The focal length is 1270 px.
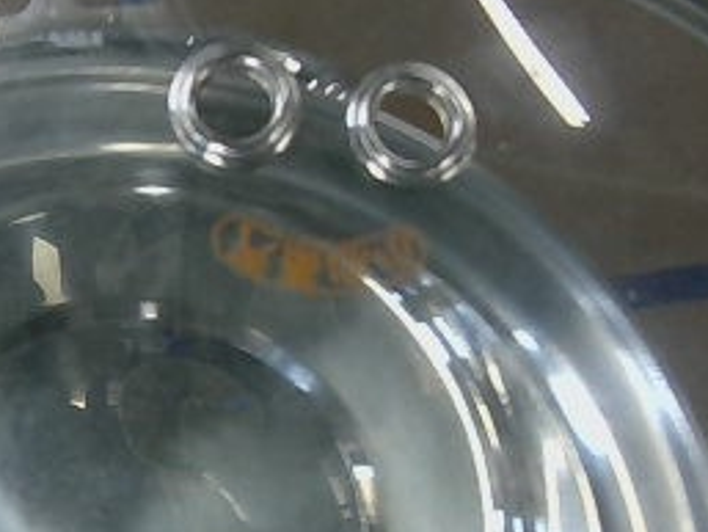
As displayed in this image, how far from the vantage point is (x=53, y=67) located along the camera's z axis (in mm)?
213

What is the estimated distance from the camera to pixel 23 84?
21.4 cm

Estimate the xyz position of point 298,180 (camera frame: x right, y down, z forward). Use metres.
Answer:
(-0.011, -0.016, 0.243)

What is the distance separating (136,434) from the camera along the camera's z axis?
0.28m

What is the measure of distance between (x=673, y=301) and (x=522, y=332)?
4.51 inches

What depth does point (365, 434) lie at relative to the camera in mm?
287

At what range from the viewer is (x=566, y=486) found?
272mm

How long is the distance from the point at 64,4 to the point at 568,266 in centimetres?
10.5

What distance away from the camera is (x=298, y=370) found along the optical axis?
11.11 inches

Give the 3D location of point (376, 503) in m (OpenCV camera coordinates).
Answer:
(0.005, 0.054, 0.292)

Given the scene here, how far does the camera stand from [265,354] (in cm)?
28.0

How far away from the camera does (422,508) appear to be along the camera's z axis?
290 millimetres

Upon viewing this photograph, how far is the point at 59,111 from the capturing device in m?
0.22

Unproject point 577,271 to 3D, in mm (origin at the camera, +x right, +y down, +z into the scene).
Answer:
(41, 1, 247)

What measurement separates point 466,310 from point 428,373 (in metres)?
0.02

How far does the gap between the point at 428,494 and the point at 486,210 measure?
0.257 feet
